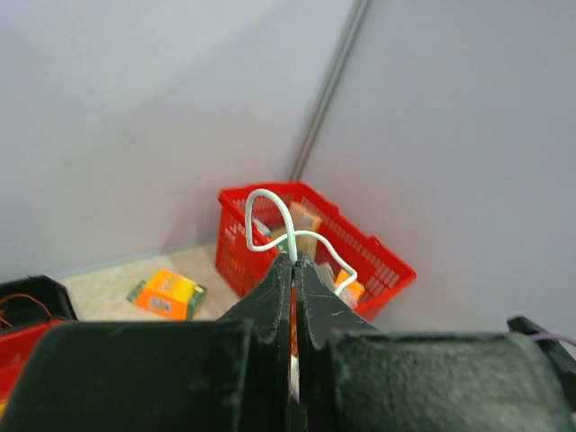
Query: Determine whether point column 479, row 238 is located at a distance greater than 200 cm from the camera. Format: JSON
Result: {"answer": false}
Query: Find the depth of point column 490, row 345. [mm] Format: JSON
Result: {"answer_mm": 33}
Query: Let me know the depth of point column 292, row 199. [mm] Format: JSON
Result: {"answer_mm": 1079}
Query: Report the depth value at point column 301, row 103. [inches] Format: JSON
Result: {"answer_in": 40.0}
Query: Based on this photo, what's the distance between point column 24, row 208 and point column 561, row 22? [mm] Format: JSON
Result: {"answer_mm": 1066}
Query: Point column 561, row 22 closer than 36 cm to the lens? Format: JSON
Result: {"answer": false}
